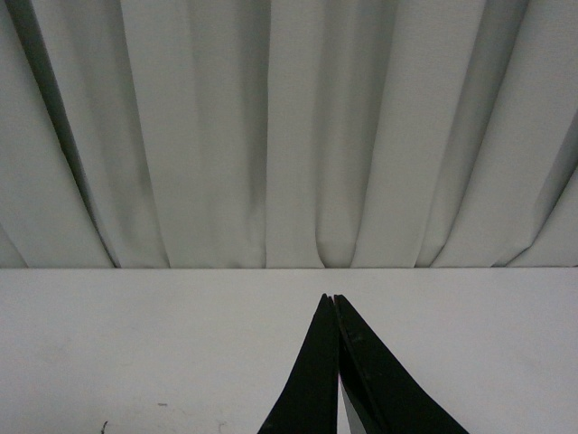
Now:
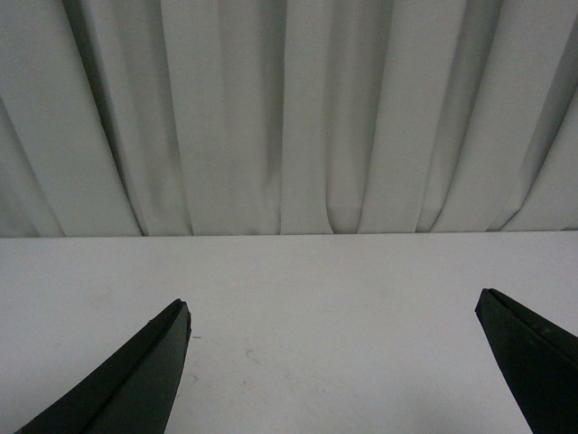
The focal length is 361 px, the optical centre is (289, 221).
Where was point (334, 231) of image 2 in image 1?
[325, 266]
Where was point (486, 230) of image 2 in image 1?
[491, 265]
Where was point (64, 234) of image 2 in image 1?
[26, 265]
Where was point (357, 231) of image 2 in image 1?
[350, 265]
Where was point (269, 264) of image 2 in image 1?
[251, 305]
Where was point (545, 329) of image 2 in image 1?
on the gripper
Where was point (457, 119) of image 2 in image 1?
[465, 150]
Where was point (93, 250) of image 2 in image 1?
[56, 285]
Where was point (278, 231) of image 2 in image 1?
[263, 265]
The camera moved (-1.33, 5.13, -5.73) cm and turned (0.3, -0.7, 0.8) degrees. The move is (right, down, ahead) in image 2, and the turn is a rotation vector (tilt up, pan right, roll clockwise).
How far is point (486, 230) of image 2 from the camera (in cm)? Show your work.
Match in image 1: (491, 265)
Lens distortion: small
Without the rotation = (491, 265) rotated by (-0.3, 0.7, -0.8) degrees = (498, 264)
Disparity in y = 264 − 230 = 34 px
Pixels from centre = 264 − 221 = 43 px
Depth = (focal length × move down − pixels from centre × move ahead) / disparity = (361 × 5.13 − 43 × (-5.73)) / 34 = (1851.93 − (-246.39)) / 34 = 2098.32 / 34 = 61.7 cm
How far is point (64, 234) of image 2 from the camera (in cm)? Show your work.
Match in image 1: (26, 265)
Lens distortion: small
Without the rotation = (26, 265) rotated by (-0.3, 0.7, -0.8) degrees = (33, 270)
Disparity in y = 270 − 234 = 36 px
Pixels from centre = 270 − 221 = 49 px
Depth = (focal length × move down − pixels from centre × move ahead) / disparity = (361 × 5.13 − 49 × (-5.73)) / 36 = (1851.93 − (-280.77)) / 36 = 2132.7 / 36 = 59.2 cm
